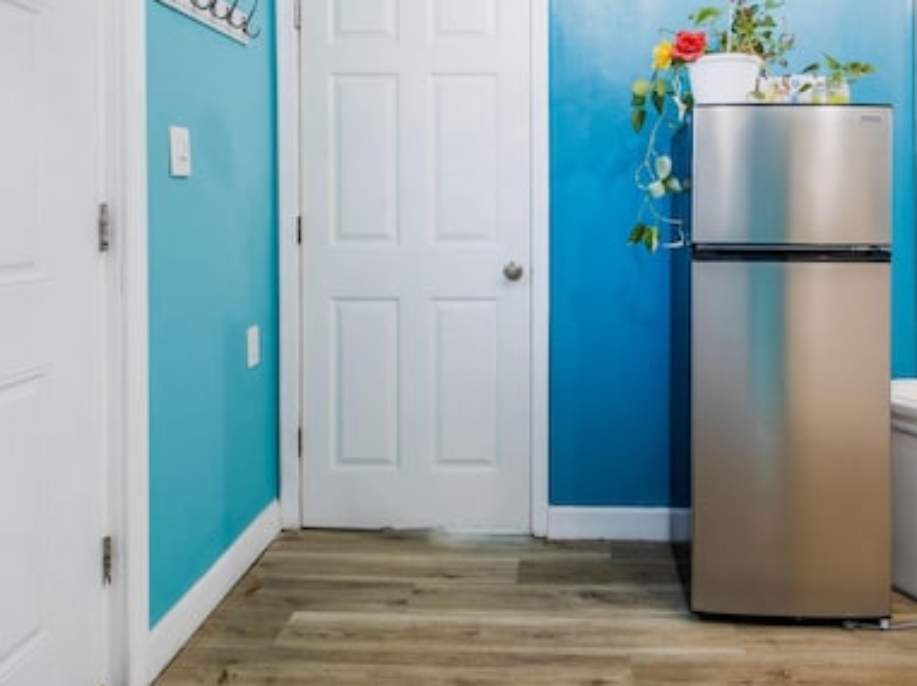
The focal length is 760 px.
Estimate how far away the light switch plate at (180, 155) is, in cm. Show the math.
Edges: (179, 126), (180, 178)
Physical size ≈ 13.3 cm
Size in pixels = √((180 - 179)² + (178 - 126)²) = 52 px
Depth = focal length × physical size / size in pixels = 760 × 13.3 / 52 = 194.4 cm
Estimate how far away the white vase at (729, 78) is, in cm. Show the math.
Edges: (688, 76), (760, 76)
Physical size ≈ 20.1 cm
Size in pixels = 760 - 688 = 72 px
Depth = focal length × physical size / size in pixels = 760 × 20.1 / 72 = 212.2 cm
